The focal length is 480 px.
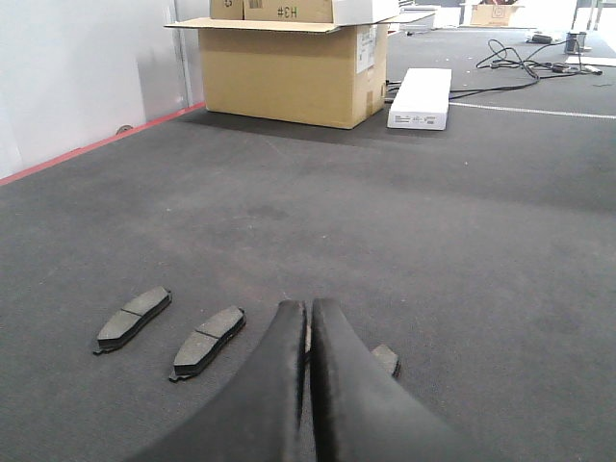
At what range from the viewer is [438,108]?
46.78 inches

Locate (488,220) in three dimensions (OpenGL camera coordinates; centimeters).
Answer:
(28.3, -0.9, -74.6)

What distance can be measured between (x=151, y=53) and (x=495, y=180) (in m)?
0.956

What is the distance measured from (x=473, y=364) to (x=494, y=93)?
1266 millimetres

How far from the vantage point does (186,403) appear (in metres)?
0.443

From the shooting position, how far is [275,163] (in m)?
1.001

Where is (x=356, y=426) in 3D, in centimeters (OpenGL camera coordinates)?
(0.7, -3.1, -7.0)

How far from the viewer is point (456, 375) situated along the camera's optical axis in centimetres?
46.4

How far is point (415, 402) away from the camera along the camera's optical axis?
0.079 metres

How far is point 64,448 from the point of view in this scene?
16.00 inches

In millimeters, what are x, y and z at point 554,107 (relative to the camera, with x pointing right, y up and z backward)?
(701, 306, -1356)

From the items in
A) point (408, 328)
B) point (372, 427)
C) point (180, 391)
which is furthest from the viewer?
point (408, 328)

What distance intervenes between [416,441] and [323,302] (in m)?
0.057

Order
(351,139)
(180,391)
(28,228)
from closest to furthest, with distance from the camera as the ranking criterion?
1. (180,391)
2. (28,228)
3. (351,139)

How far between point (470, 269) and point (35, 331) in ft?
1.736

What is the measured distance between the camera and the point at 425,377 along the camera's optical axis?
46.2 cm

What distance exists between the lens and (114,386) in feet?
1.522

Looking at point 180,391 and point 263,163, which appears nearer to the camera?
point 180,391

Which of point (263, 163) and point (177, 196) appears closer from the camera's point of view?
point (177, 196)

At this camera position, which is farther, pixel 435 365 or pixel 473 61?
pixel 473 61

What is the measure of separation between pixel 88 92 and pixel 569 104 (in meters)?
1.299

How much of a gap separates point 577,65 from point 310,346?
2.192 m

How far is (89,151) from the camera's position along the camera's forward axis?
1.087 metres
